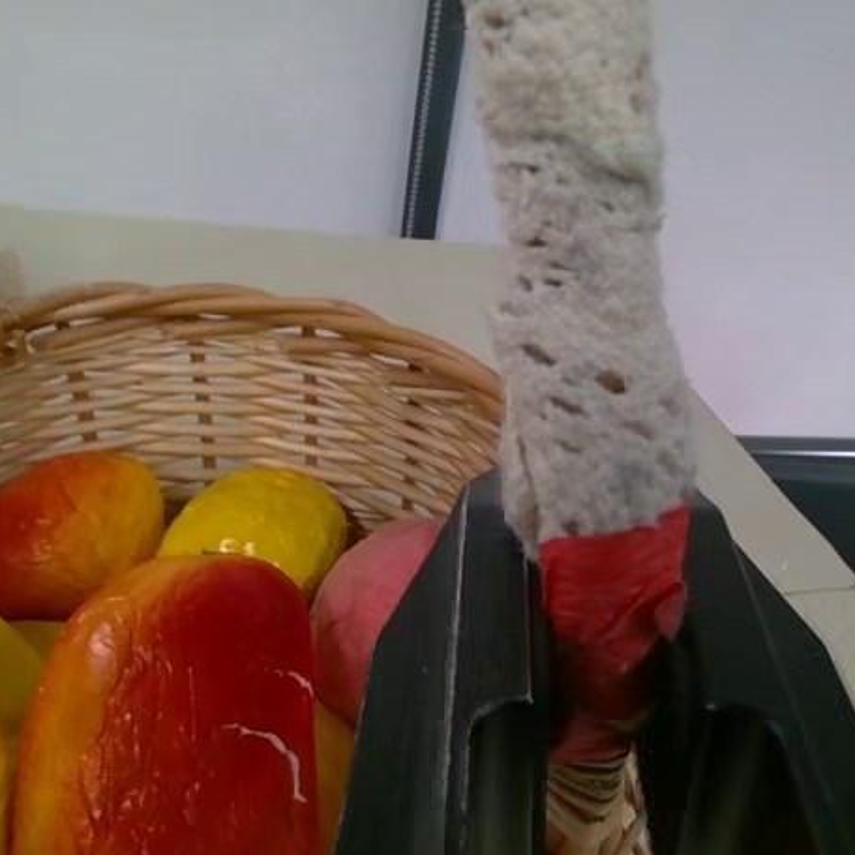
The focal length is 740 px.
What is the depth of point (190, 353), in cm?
23.3
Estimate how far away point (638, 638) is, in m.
0.06
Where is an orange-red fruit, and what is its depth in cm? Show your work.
Pixel: (169, 779)
Endpoints: (25, 727), (312, 727)
Size in the image = 312 - 25 = 287 px
Real size ≈ 4.7 cm
Distance from the camera = focal length × real size / size in the image = 740 × 4.7 / 287 = 12.1 cm
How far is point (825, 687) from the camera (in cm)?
6.0
